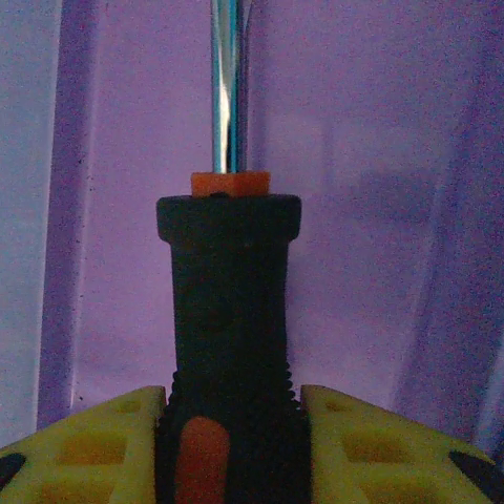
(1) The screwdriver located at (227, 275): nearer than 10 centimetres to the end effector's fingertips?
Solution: yes
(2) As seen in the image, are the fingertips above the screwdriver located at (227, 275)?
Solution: no
